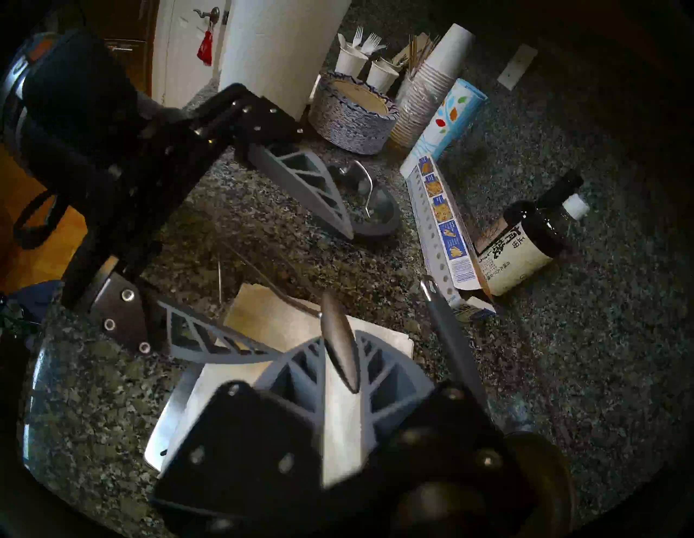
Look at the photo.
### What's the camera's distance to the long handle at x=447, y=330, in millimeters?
263

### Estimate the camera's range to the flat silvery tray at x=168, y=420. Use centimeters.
17.0

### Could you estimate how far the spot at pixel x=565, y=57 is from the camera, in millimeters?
369

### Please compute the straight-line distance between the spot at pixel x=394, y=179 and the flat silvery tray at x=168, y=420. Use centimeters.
52.4

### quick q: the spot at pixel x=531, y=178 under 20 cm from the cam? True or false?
False

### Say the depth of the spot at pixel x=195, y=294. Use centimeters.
24.9

